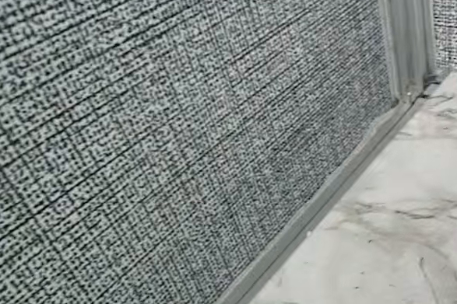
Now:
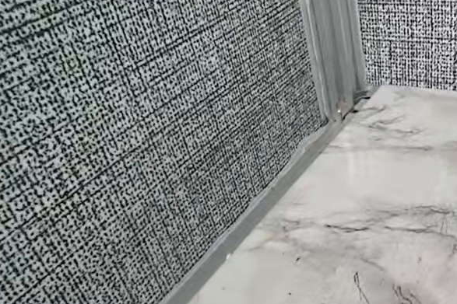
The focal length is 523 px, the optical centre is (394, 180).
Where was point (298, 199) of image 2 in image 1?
[371, 183]
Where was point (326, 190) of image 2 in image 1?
[396, 177]
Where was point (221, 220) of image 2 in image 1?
[299, 195]
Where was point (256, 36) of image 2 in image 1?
[336, 26]
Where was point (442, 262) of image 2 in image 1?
out of view
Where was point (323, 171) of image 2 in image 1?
[394, 158]
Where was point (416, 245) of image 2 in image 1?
out of view
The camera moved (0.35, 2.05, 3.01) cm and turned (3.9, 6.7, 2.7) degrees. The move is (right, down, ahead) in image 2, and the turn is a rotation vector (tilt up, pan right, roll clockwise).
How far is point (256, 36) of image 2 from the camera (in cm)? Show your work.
Match in image 1: (336, 26)
Lens distortion: small, but non-square pixels can throw off triangulation
Depth by eye: about 45.2 cm
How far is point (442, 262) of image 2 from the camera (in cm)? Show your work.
Match in image 1: out of view, so can't triangulate
Depth by eye: about 30.6 cm
